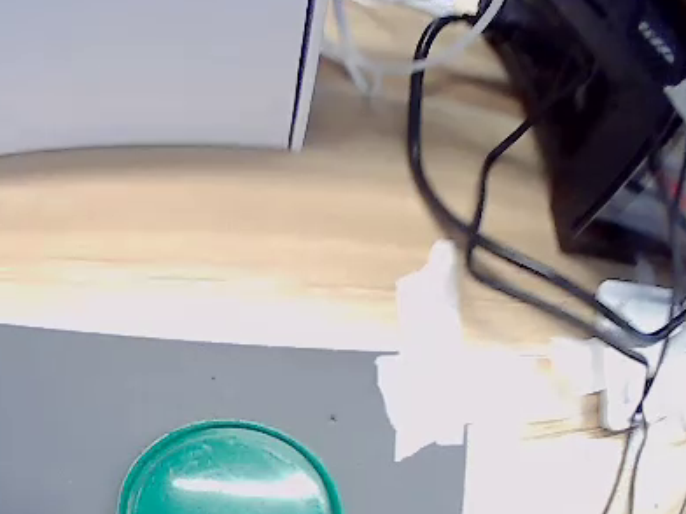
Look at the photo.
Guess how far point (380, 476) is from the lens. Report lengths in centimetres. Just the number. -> 17.9
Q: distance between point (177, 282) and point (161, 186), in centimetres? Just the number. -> 5.0
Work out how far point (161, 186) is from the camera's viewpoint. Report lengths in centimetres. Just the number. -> 21.7
